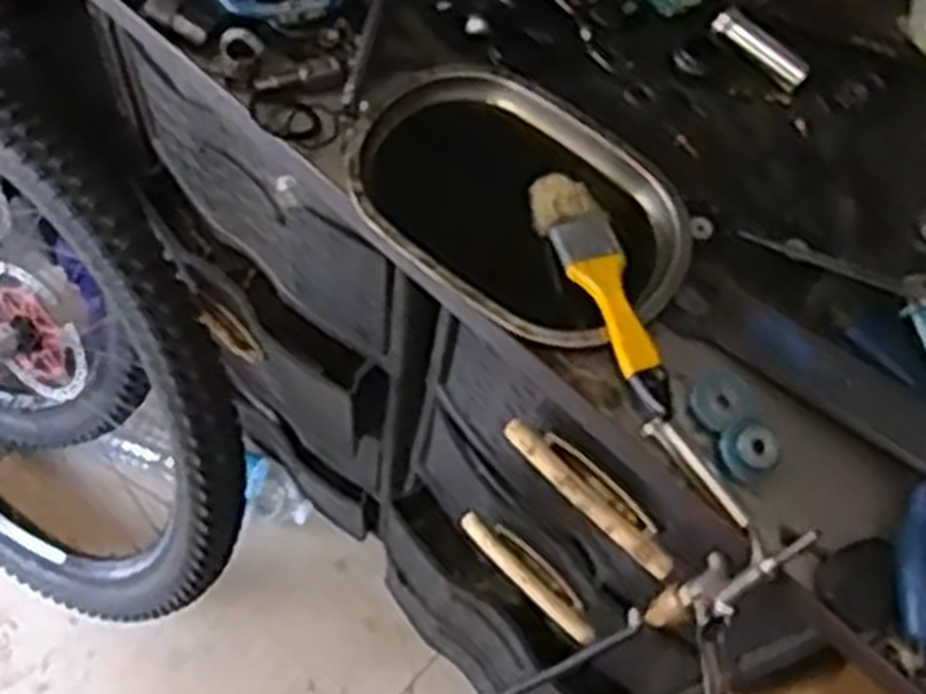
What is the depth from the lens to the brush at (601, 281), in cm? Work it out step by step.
Edge pixels: (537, 178), (674, 411)
True span parallel to the image plane ≈ 16.1 cm
Span in pixels = sqrt((674 - 537)^2 + (411 - 178)^2) = 270 px
Focal length ≈ 1110 px
Depth = focal length * true span / span in pixels = 1110 * 16.1 / 270 = 66.2 cm
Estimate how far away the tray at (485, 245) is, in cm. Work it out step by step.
Edge pixels: (362, 100), (662, 311)
True span parallel to the image plane ≈ 23.2 cm
Span in pixels = sqrt((662 - 362)^2 + (311 - 100)^2) = 367 px
Depth = focal length * true span / span in pixels = 1110 * 23.2 / 367 = 70.2 cm
